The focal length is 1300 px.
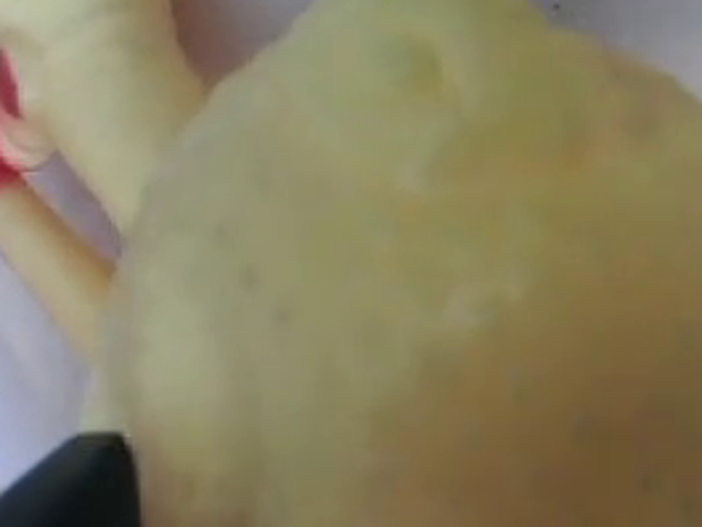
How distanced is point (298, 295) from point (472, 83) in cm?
2.4

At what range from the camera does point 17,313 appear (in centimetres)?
29.7

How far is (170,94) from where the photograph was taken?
0.731ft

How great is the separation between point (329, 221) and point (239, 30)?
0.479ft

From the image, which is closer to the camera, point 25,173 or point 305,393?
point 305,393

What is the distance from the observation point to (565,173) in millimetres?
110

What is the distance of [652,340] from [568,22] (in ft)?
0.383

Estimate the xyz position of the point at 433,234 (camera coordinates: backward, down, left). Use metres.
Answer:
(-0.108, -0.002, -0.007)

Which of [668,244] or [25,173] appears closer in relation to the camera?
[668,244]

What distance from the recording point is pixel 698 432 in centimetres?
10.7

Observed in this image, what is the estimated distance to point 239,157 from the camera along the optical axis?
0.387 ft

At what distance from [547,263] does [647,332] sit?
10 mm

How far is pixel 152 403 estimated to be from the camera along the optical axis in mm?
115

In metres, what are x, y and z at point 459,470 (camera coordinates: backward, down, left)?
(-0.103, 0.016, -0.009)

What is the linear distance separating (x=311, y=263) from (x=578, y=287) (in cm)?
2.2

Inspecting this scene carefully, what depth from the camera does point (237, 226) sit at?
0.115m

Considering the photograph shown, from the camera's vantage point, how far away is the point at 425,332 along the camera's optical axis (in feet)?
0.344

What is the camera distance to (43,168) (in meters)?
0.273

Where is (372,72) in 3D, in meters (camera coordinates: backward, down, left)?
(-0.116, -0.017, -0.002)

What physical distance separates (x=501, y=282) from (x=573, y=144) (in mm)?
15
